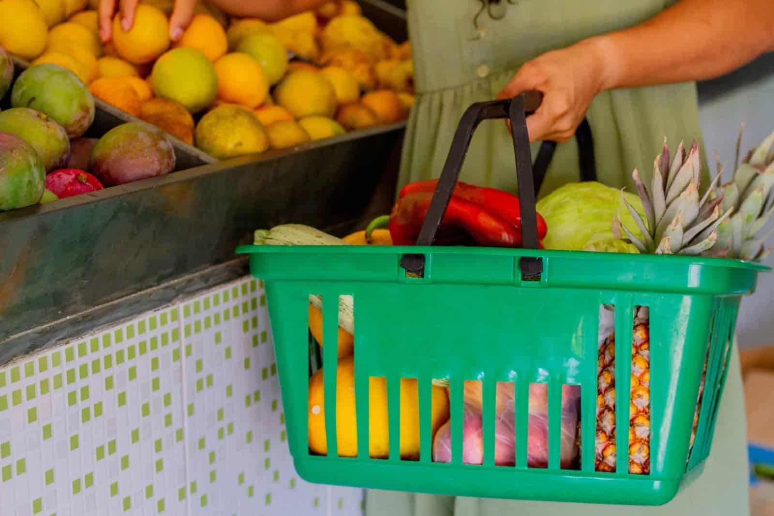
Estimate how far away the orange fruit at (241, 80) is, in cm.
222.4
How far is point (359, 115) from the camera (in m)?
2.346
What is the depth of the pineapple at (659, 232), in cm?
177.4
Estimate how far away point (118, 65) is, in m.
2.163
